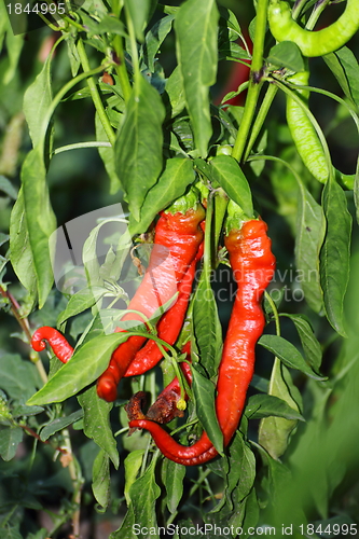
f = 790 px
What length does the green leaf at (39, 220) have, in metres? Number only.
0.088
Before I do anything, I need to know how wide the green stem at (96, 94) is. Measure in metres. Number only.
0.004
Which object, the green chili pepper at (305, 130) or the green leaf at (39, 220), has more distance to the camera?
green chili pepper
